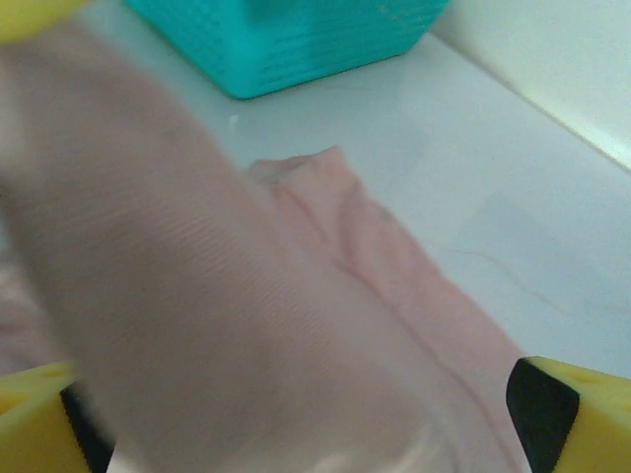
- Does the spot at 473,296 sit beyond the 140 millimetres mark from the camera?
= yes
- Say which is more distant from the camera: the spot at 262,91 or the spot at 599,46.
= spot at 599,46
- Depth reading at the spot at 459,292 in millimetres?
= 261
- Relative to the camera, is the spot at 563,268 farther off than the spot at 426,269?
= yes
